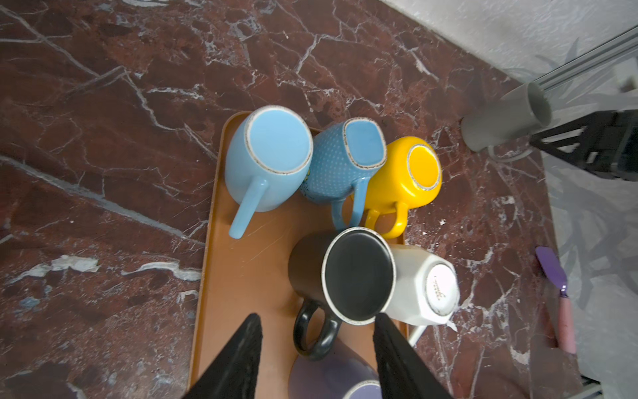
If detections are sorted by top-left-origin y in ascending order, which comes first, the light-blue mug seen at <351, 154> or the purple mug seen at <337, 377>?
The light-blue mug
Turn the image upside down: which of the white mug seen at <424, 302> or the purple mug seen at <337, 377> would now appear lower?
The white mug
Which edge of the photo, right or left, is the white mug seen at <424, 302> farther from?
Left
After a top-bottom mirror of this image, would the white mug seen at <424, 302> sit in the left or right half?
Right
